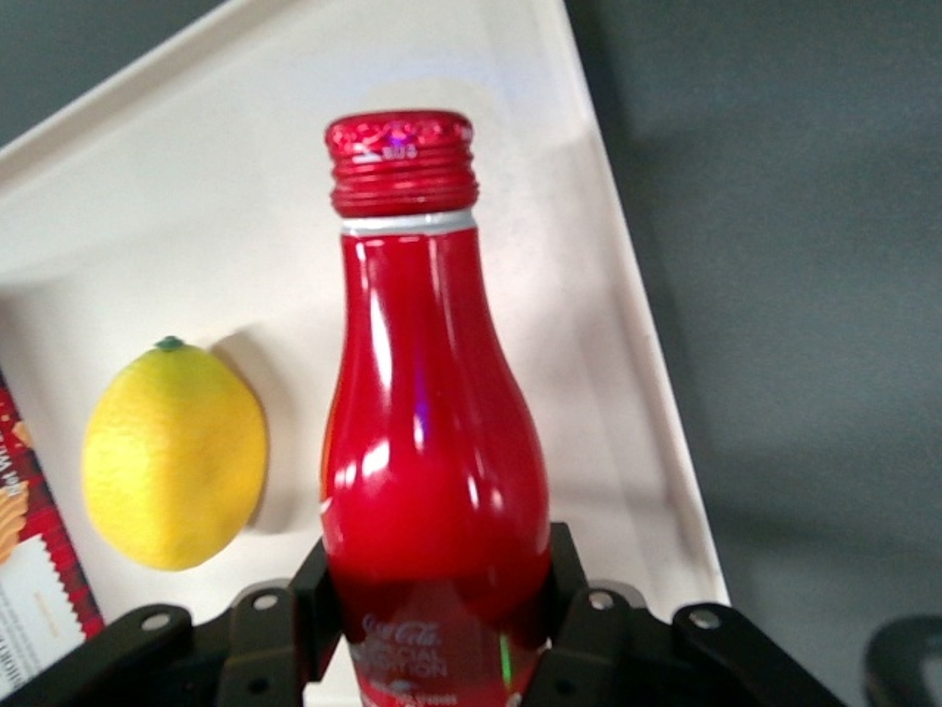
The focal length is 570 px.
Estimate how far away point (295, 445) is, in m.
0.21
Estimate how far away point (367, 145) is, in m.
0.10
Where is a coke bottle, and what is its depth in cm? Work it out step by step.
Pixel: (429, 444)
Opposite edges: (331, 408), (527, 408)
Span in the image = 527 − 331 = 196 px
Physical span ≈ 4.1 cm
Depth = focal length × physical span ÷ span in the image = 570 × 4.1 ÷ 196 = 11.9 cm
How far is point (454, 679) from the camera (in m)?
0.12
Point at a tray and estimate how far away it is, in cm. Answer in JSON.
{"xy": [222, 193], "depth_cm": 19.9}
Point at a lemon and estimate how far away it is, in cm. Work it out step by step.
Pixel: (174, 458)
Opposite edges: (105, 540), (240, 378)
Span in the image = √((240 − 105)² + (540 − 378)²) = 211 px
Physical span ≈ 6.7 cm
Depth = focal length × physical span ÷ span in the image = 570 × 6.7 ÷ 211 = 18.1 cm
